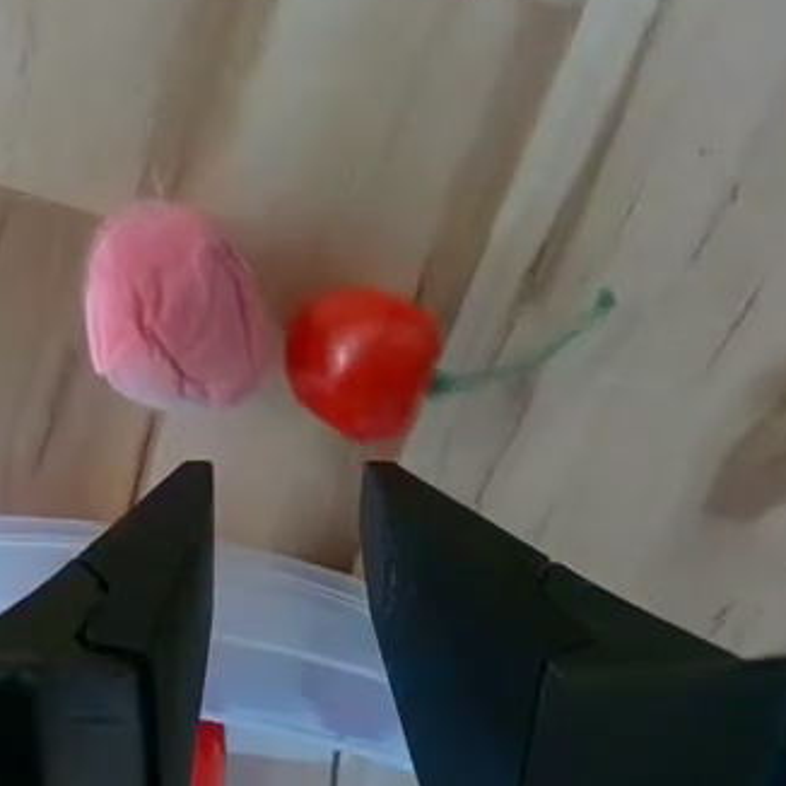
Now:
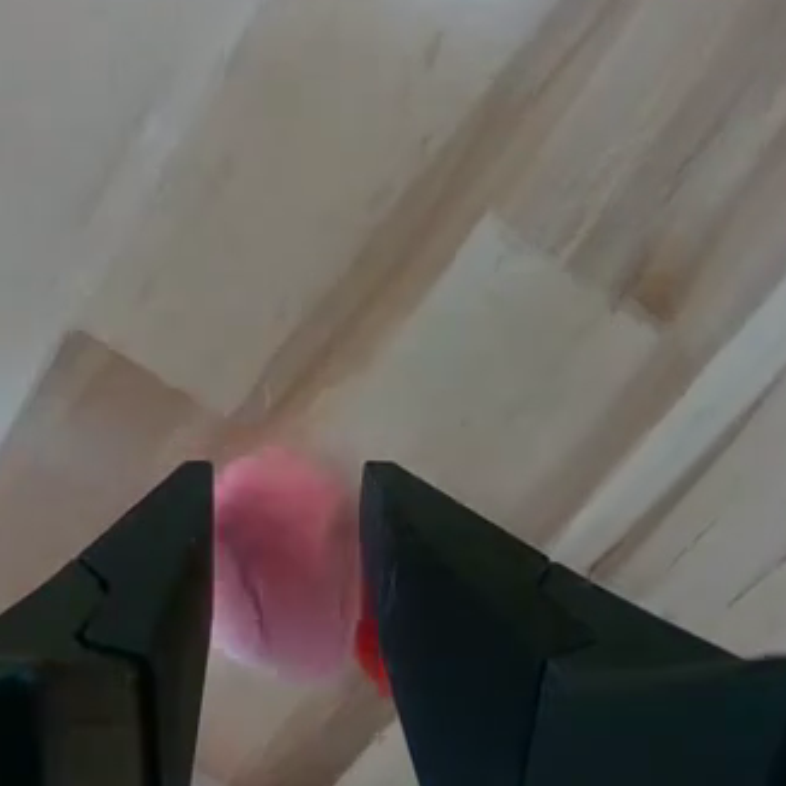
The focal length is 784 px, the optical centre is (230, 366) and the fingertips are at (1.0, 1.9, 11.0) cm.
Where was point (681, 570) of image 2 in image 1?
[630, 233]
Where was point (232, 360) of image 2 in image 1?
[111, 160]
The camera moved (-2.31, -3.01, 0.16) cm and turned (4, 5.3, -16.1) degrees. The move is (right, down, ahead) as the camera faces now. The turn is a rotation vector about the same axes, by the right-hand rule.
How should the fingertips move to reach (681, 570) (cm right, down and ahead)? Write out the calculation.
Match in image 1: (630, 233)
Lens distortion: small
Without the rotation = (630, 233) rotated by (-4, -5.3, 16.1) degrees = (554, 393)
Parallax in y = 393 - 570 = -177 px
Pixels from centre = 393 - 366 = 27 px
Depth = (focal length * move down - pixels from centre * move ahead) / parallax = (784 * (-3.01) - 27 * 0.16) / (-177) = (-2359.84 - 4.32) / (-177) = -2364.16 / (-177) = 13.4 cm
Right of the camera = (x - centre x) * depth / focal length = (681 - 230) * 13.4 / 784 = 7.7 cm
Down from the camera = (y - centre y) * depth / focal length = (570 - 366) * 13.4 / 784 = 3.5 cm
From the fingertips = (right, down, depth) - fingertips = (7.7, 3.5, 13.4) - (1.0, 1.9, 11.0) = (6.7, 1.6, 2.4) cm
Would closing now pinch that exact spot? no
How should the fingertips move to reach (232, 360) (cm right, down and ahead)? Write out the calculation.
Match in image 1: (111, 160)
Lens distortion: small
Without the rotation = (111, 160) rotated by (-4, -5.3, 16.1) degrees = (94, 179)
Parallax in y = 179 - 360 = -181 px
Pixels from centre = 179 - 366 = -187 px
Depth = (focal length * move down - pixels from centre * move ahead) / parallax = (784 * (-3.01) - (-187) * 0.16) / (-181) = (-2359.84 - (-29.92)) / (-181) = -2329.92 / (-181) = 12.9 cm
Right of the camera = (x - centre x) * depth / focal length = (232 - 230) * 12.9 / 784 = 0.0 cm
Down from the camera = (y - centre y) * depth / focal length = (360 - 366) * 12.9 / 784 = -0.1 cm
From the fingertips = (right, down, depth) - fingertips = (0.0, -0.1, 12.9) - (1.0, 1.9, 11.0) = (-1.0, -2.0, 1.9) cm
Would closing now pinch that exact spot? no
